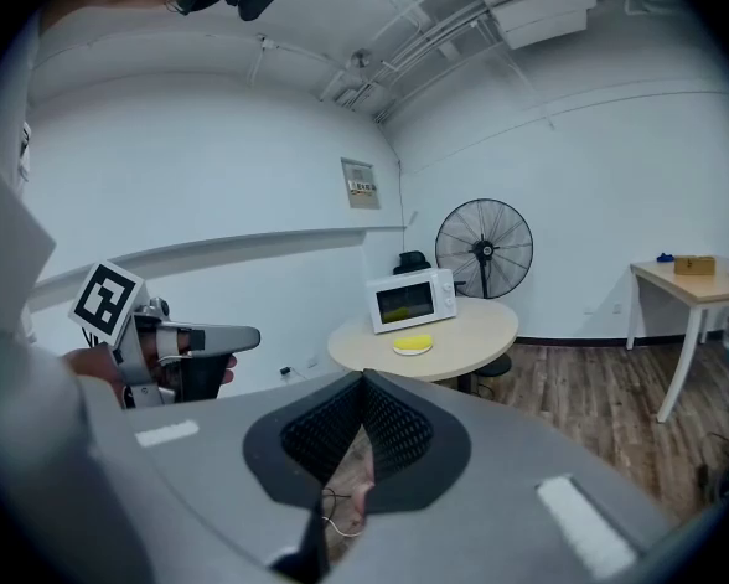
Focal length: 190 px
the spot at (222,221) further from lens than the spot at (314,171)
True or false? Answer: False
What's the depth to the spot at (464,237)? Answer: Its depth is about 137 cm.
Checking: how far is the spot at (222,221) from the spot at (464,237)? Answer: About 180 cm apart.
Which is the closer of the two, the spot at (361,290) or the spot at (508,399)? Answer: The spot at (508,399) is nearer the lens.
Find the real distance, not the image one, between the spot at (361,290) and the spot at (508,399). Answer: About 161 cm.
